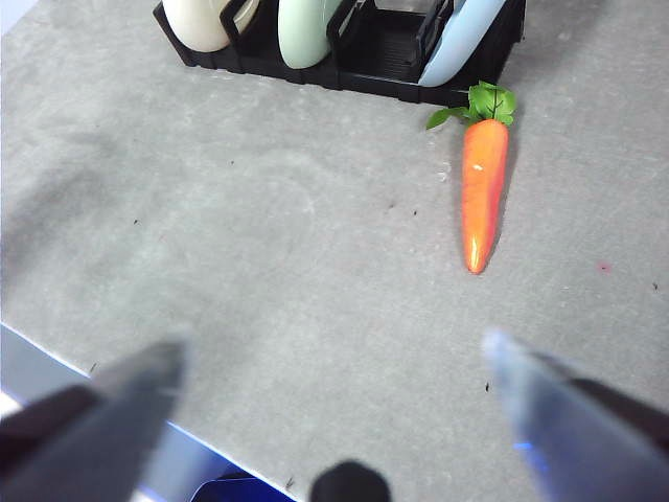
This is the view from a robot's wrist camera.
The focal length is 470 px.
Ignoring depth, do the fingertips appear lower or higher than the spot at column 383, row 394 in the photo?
In the photo, the fingertips appear higher than the spot at column 383, row 394.

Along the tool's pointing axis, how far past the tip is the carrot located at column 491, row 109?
About 33.4 cm along the axis.

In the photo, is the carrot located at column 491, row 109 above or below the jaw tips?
In the photo, the carrot located at column 491, row 109 is above the jaw tips.

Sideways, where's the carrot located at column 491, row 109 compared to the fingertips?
From here, 13.7 cm to the right.

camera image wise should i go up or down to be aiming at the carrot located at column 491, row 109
The gripper should go up.

